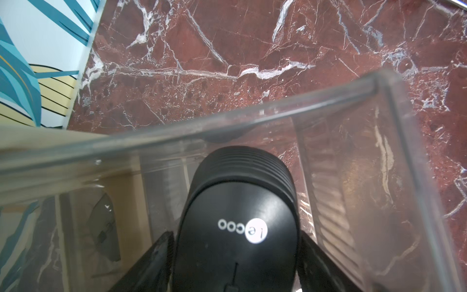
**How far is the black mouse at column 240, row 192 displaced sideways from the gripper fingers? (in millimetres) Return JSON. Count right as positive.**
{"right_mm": 3}

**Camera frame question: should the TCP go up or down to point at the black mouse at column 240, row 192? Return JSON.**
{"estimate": "up"}

